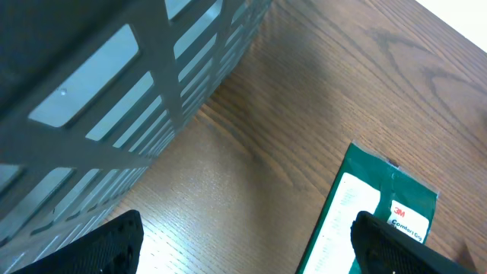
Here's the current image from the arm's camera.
the grey slatted basket at pixel 107,87 range from camera: 57 millimetres.
shift to point the gripper at the grey slatted basket at pixel 107,87: Left: 31 millimetres / up: 57 millimetres.
the green pack at pixel 374,189 distance along gripper axis: 174 millimetres.
the green pack at pixel 374,189 L-R distance from jaws: Right: 161 millimetres.
